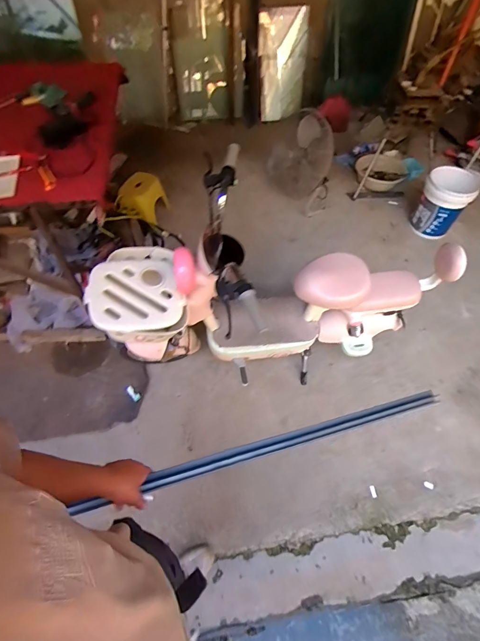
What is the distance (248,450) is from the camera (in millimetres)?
837

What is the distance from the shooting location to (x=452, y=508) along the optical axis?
57.11 inches

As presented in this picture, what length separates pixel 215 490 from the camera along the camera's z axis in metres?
1.460

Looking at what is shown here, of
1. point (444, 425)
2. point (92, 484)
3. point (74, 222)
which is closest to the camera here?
point (92, 484)

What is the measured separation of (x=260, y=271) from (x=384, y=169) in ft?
4.288

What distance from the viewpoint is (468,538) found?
1418mm

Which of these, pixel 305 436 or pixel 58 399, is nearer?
pixel 305 436

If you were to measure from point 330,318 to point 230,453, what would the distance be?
98.8 centimetres

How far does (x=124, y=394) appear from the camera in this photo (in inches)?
67.67

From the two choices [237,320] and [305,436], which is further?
[237,320]

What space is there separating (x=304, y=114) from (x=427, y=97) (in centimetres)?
77.3

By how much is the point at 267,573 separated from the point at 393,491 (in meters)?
0.619

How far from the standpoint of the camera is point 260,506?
1.409 meters

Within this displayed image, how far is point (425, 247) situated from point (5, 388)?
8.666ft

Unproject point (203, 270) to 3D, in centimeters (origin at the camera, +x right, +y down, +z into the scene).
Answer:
(-11.7, -16.2, 111.7)

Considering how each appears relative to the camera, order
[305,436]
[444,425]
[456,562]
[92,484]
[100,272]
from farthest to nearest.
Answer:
[444,425]
[456,562]
[100,272]
[305,436]
[92,484]

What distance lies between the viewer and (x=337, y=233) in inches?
91.71

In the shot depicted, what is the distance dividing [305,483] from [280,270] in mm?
1159

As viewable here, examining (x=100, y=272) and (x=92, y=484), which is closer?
(x=92, y=484)

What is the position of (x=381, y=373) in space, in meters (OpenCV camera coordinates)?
(0.719, 0.273, 1.756)

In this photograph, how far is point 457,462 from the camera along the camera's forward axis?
1.546 m

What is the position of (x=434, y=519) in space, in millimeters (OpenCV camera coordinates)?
(810, 829, 1429)

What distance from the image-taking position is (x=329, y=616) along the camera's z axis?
129.7cm
